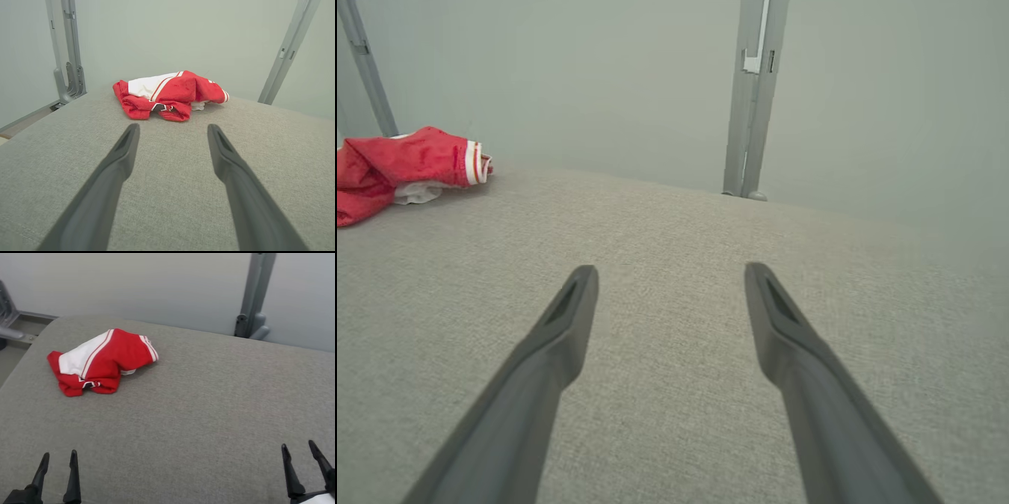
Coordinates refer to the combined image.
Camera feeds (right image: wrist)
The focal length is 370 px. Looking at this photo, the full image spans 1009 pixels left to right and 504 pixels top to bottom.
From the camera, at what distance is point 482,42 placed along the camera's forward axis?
73.3 cm

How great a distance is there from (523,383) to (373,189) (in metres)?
0.406

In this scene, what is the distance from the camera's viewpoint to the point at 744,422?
19.6 cm

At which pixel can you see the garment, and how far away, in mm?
[374,175], 351 mm

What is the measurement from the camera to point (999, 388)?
0.224 m

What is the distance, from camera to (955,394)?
21.9cm

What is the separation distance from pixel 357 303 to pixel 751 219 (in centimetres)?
34.6

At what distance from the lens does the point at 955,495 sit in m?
0.174

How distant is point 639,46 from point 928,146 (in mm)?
513

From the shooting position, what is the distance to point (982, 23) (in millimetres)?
494

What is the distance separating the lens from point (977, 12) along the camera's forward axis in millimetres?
489

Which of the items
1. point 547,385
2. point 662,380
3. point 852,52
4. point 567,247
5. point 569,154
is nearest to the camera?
point 547,385

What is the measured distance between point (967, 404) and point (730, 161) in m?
0.564

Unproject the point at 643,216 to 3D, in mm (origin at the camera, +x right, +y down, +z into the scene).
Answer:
(-31, -36, 375)

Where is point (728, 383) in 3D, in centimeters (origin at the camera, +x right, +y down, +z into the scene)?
(3.2, 7.5, 21.4)

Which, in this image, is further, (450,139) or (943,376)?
(450,139)

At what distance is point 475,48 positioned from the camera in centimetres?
74.5

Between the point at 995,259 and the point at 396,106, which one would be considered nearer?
the point at 995,259
